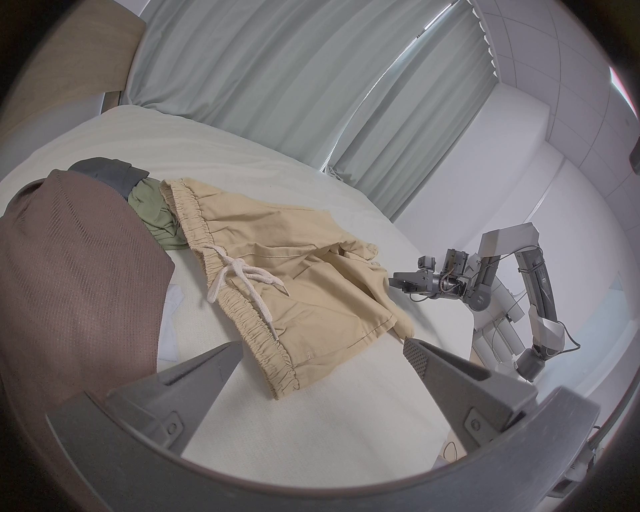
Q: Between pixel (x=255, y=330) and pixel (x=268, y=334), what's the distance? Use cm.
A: My estimate is 1.4 cm.
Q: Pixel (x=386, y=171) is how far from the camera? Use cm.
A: That's 160.0 cm.
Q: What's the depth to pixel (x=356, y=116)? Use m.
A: Roughly 1.046 m.
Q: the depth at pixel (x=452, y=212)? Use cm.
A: Somewhere near 171.5 cm.
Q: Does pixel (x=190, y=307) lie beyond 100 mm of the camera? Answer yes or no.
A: Yes.
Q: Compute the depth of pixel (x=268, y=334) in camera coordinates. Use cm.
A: 16.4 cm.
